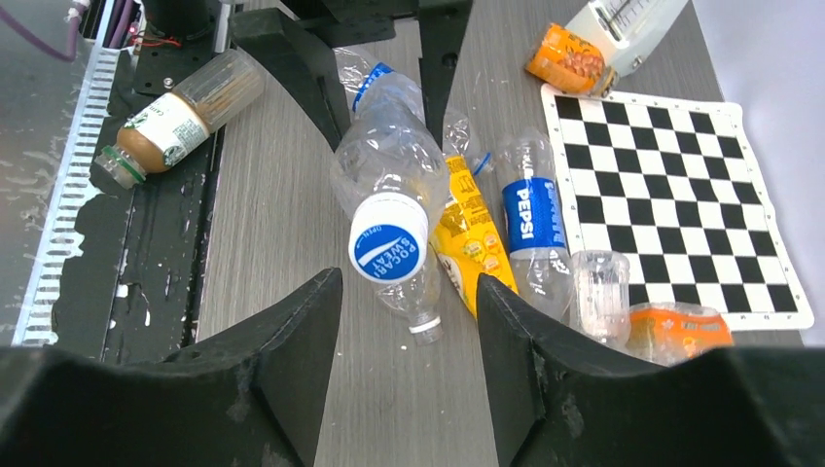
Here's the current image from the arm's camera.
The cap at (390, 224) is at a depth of 15.2 cm.
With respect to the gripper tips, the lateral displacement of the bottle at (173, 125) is 21.9 cm to the left.
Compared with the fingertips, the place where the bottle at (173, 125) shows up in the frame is higher.
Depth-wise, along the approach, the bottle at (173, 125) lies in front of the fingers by 23.7 cm.
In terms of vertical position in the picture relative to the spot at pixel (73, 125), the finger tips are further down.
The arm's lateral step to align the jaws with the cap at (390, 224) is 0.6 cm to the left.
